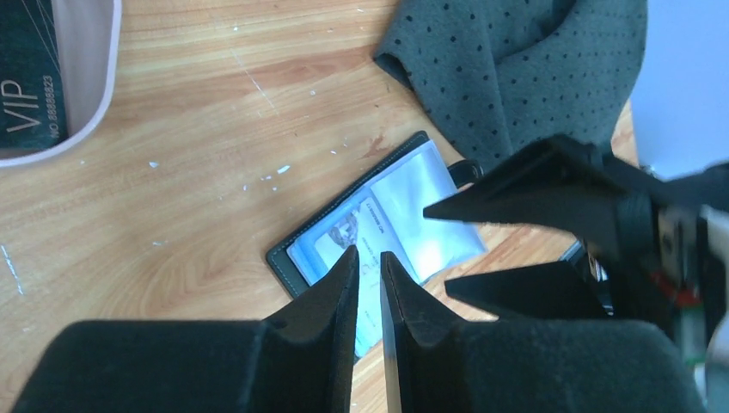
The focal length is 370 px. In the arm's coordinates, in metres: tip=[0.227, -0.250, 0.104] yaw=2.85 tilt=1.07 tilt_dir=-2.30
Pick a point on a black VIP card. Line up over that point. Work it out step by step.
Black VIP card: pixel (27, 77)
Where the gripper would land: (278, 245)
Gap right in the image ≈ -0.113 m
Gap up in the image ≈ 0.067 m
Image right, in the arm's axes = (cos(yaw), sin(yaw)) = (cos(2.85), sin(2.85)) = (-0.958, 0.287)
Image up, in the arm's axes = (-sin(yaw), cos(yaw)) = (-0.287, -0.958)
Move = gap right * image right + gap up * image up = -0.113 * (-0.958, 0.287) + 0.067 * (-0.287, -0.958) = (0.089, -0.097) m
Goal = tip + move = (0.227, -0.250) + (0.089, -0.097) = (0.316, -0.347) m
Length of the move = sqrt(0.089^2 + (-0.097)^2) = 0.132 m
Lined up before moving (within 0.02 m)? 0.132 >= 0.02, so no
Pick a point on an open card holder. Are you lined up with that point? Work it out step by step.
Open card holder: pixel (412, 200)
Where the gripper would land: (278, 245)
Gap right in the image ≈ 0.103 m
Gap up in the image ≈ 0.032 m
Image right, in the arm's axes = (cos(yaw), sin(yaw)) = (cos(2.85), sin(2.85)) = (-0.958, 0.287)
Image up, in the arm's axes = (-sin(yaw), cos(yaw)) = (-0.287, -0.958)
Move = gap right * image right + gap up * image up = 0.103 * (-0.958, 0.287) + 0.032 * (-0.287, -0.958) = (-0.108, -0.001) m
Goal = tip + move = (0.227, -0.250) + (-0.108, -0.001) = (0.119, -0.251) m
Length of the move = sqrt((-0.108)^2 + (-0.001)^2) = 0.108 m
Lined up (within 0.02 m)? 0.108 >= 0.02, so no
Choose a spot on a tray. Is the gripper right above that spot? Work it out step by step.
Tray: pixel (87, 77)
Where the gripper would land: (278, 245)
Gap right in the image ≈ -0.096 m
Gap up in the image ≈ 0.076 m
Image right, in the arm's axes = (cos(yaw), sin(yaw)) = (cos(2.85), sin(2.85)) = (-0.958, 0.287)
Image up, in the arm's axes = (-sin(yaw), cos(yaw)) = (-0.287, -0.958)
Move = gap right * image right + gap up * image up = -0.096 * (-0.958, 0.287) + 0.076 * (-0.287, -0.958) = (0.070, -0.100) m
Goal = tip + move = (0.227, -0.250) + (0.070, -0.100) = (0.297, -0.350) m
Length of the move = sqrt(0.070^2 + (-0.100)^2) = 0.122 m
Lined up (within 0.02 m)? 0.122 >= 0.02, so no
